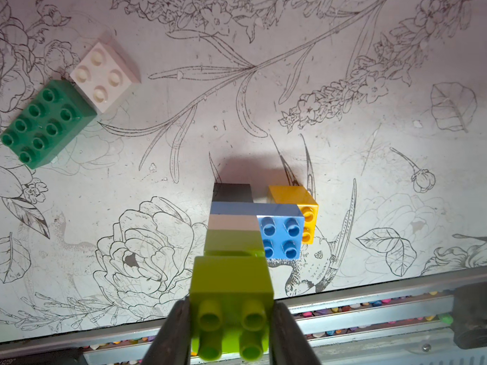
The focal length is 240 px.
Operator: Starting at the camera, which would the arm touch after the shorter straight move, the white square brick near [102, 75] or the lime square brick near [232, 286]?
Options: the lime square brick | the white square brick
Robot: the lime square brick
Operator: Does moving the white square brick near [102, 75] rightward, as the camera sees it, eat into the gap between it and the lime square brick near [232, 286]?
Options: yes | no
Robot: yes
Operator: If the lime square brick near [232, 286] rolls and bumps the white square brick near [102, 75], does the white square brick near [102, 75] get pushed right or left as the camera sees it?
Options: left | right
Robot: left
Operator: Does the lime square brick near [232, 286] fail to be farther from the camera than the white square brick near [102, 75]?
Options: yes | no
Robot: yes
